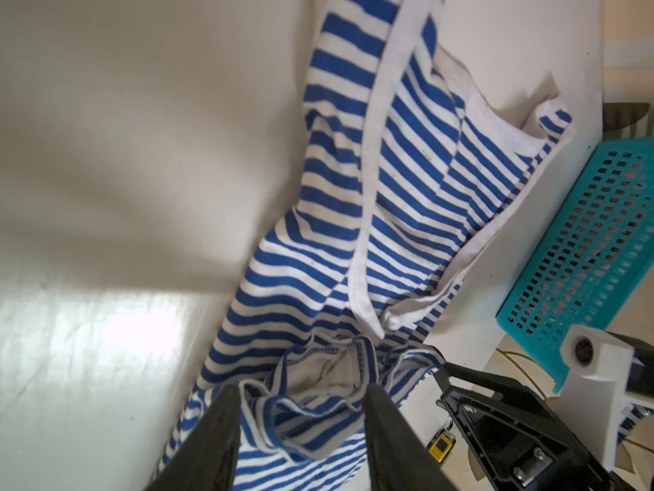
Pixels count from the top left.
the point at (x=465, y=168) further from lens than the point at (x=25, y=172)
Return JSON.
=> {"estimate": true}
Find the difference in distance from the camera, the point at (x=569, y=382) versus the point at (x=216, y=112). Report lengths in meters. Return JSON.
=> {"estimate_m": 0.159}
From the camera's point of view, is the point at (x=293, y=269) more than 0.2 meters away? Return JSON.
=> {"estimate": false}
